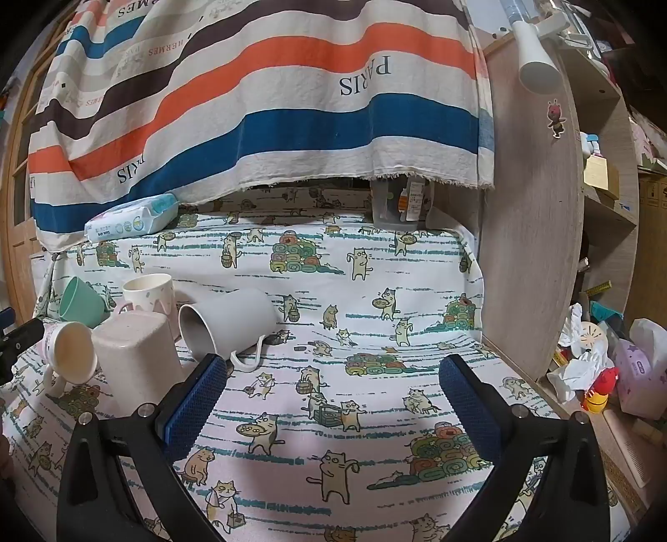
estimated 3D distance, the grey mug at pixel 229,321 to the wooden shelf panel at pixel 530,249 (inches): 15.4
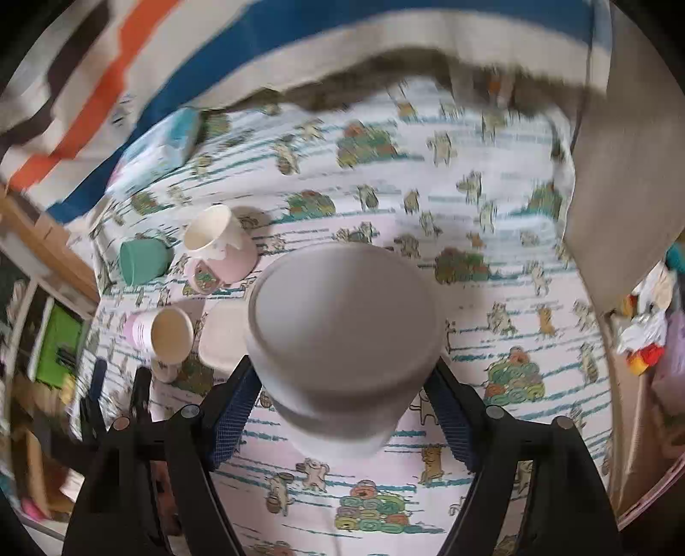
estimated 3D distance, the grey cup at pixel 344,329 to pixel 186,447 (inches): 2.5
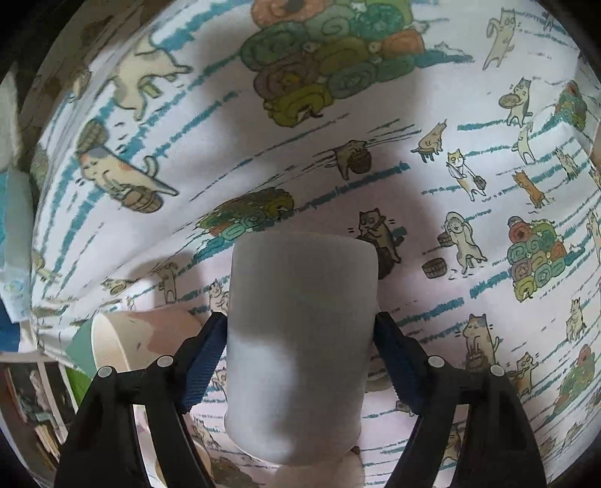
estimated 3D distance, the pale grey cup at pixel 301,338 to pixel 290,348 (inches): 0.2
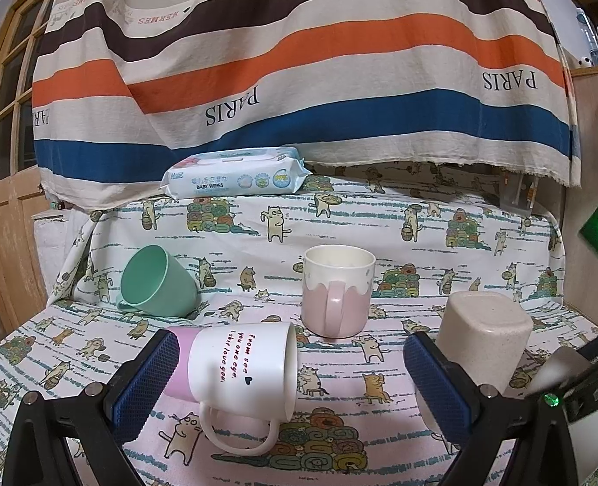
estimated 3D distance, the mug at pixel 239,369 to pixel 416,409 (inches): 6.2
